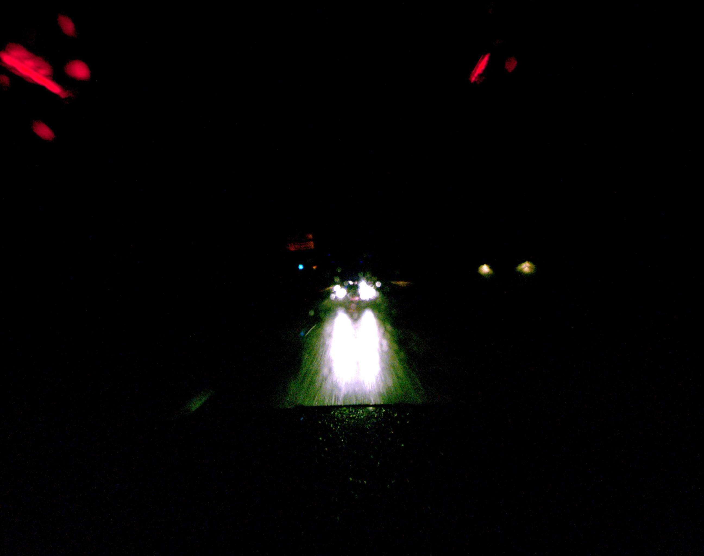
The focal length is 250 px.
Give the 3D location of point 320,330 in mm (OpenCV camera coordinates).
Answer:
(-1074, 1632, 8080)

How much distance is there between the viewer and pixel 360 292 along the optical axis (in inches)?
541

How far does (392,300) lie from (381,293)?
8.78 metres

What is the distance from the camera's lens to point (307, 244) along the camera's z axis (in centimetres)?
1676

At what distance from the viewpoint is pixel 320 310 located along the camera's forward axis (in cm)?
1352

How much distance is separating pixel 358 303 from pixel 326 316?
5.42 m

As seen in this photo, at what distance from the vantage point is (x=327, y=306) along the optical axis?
51.4 feet

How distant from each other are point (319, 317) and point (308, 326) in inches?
91.0

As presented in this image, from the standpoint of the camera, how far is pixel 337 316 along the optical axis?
11236mm

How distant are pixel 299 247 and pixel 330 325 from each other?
9.10 metres

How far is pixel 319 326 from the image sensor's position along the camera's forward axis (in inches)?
354

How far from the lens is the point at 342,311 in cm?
1315

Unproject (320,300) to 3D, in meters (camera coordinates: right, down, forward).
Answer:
(-2.50, 1.52, 19.07)

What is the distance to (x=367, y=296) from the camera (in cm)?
1463

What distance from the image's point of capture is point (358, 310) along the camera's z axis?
12867 millimetres

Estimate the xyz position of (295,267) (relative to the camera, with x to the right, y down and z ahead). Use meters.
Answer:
(-12.64, -2.78, 53.48)
